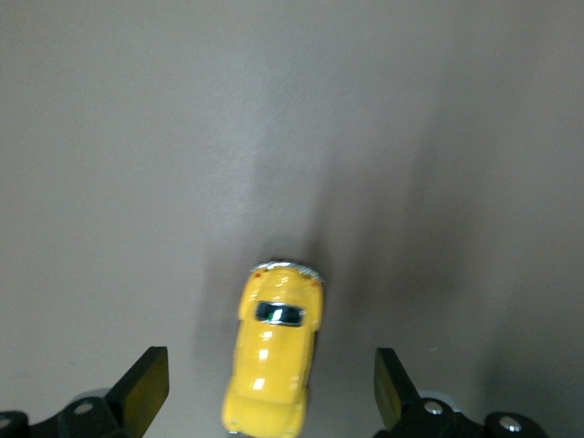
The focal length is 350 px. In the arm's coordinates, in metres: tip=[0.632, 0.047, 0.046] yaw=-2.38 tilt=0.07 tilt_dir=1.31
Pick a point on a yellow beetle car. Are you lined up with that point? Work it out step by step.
Yellow beetle car: pixel (280, 306)
Going straight down, the gripper lands at: (277, 335)
Offset right in the image ≈ 0.002 m
Offset up in the image ≈ 0.015 m
Image right, in the arm's axes = (cos(yaw), sin(yaw)) = (cos(-2.38), sin(-2.38)) = (-0.724, -0.690)
Image up, in the arm's axes = (-sin(yaw), cos(yaw)) = (0.690, -0.724)
Move = offset right × image right + offset up × image up = 0.002 × (-0.724, -0.690) + 0.015 × (0.690, -0.724) = (0.009, -0.012) m
Target = tip + move = (0.632, 0.047) + (0.009, -0.012) = (0.641, 0.035) m
Length of the move = √(0.009² + (-0.012)²) = 0.015 m
Lined up (within 0.02 m)? 0.015 < 0.02, so yes
